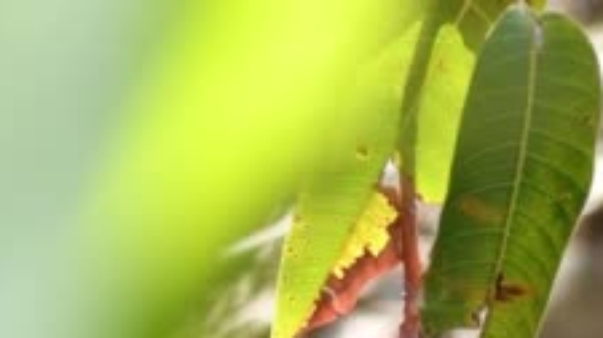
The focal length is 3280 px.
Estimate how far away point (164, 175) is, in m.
0.44
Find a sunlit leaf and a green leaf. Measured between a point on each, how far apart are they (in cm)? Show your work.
Sunlit leaf: at (440, 111), depth ≈ 80.0 cm
Green leaf: at (341, 191), depth ≈ 75.2 cm
Offset across the image ≈ 3.3 cm
Depth offset = 80.0 - 75.2 = 4.8 cm
Straight-line distance = √(offset across the image² + depth offset²) = √(3.3² + 4.8²) = 5.8 cm
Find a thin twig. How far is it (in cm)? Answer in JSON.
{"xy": [411, 261], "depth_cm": 89.7}
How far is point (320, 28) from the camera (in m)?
0.45
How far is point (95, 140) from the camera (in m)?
0.43
